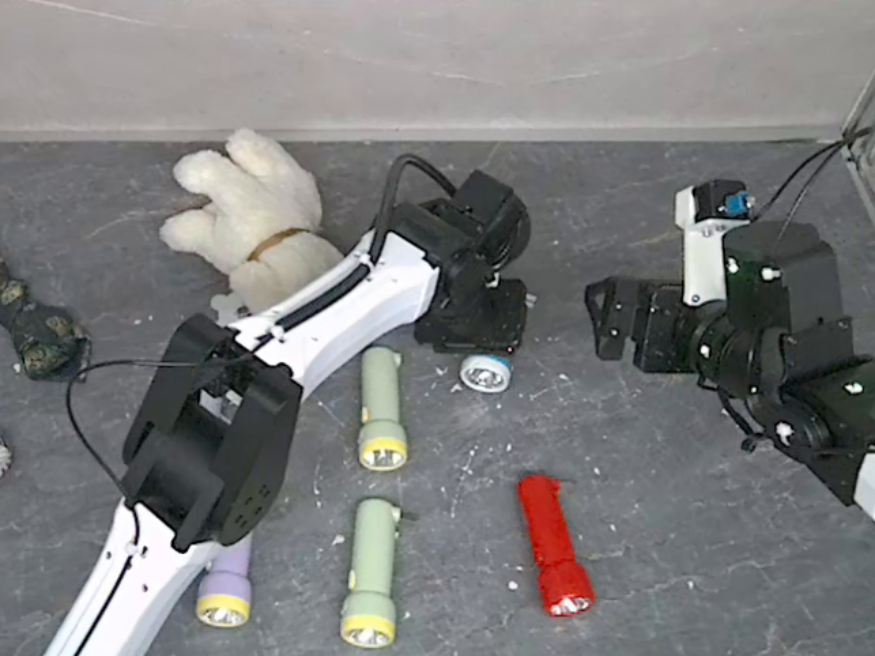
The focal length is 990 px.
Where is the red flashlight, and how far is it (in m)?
(565, 581), 0.850 m
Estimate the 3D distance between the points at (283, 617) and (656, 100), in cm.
76.2
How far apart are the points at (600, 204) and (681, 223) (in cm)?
41.4
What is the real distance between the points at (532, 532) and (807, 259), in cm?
40.8
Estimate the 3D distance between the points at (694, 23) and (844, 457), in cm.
69.3
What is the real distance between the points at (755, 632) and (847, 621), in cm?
8.2
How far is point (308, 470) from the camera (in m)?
0.953
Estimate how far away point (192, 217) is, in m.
1.089
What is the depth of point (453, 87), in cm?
121.2
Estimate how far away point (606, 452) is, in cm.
96.6
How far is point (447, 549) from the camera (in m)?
0.906
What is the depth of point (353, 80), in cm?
120.0
